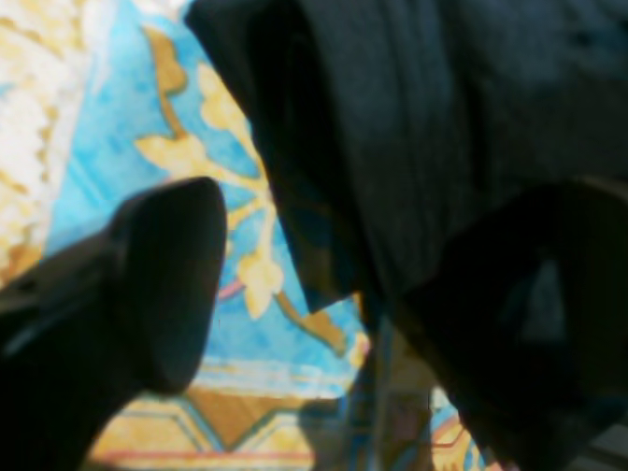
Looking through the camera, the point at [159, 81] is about 124 millimetres away.
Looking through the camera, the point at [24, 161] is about 112 millimetres away.
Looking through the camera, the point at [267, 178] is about 134 millimetres away.
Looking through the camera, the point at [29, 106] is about 112 millimetres away.
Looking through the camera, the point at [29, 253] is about 111 millimetres away.
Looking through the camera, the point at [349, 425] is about 143 millimetres away.
